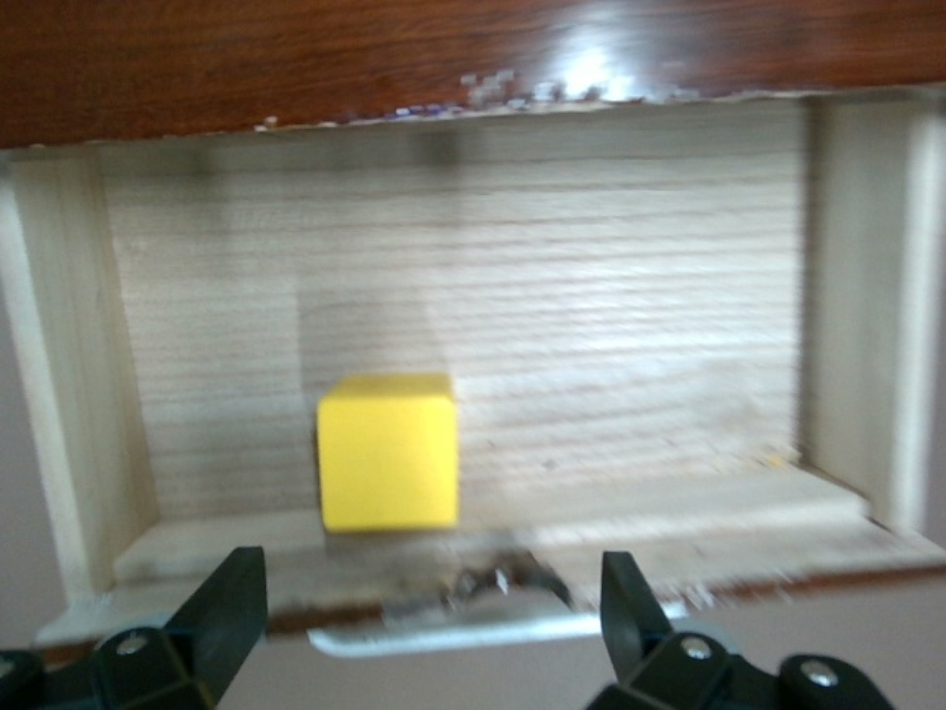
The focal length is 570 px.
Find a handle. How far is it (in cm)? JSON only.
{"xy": [489, 627], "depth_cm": 22.2}
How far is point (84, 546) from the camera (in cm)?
20.5
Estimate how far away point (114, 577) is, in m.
0.218
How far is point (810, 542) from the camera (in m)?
0.223
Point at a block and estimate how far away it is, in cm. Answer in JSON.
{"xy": [388, 453], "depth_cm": 20.8}
